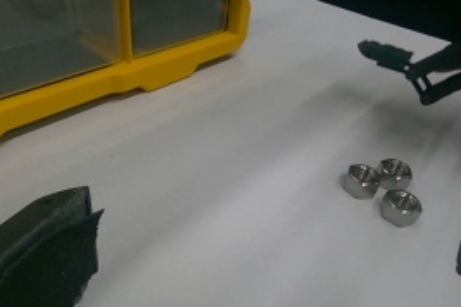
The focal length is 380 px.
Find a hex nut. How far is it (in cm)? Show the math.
Pixel: (394, 171)
Opposite edges: (380, 174), (411, 174)
Size in the image = 411 − 380 = 31 px
Real size ≈ 2.1 cm
Depth = focal length × real size / size in the image = 380 × 2.1 / 31 = 25.7 cm
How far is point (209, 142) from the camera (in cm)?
26.6
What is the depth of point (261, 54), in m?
0.393
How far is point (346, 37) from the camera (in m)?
0.473
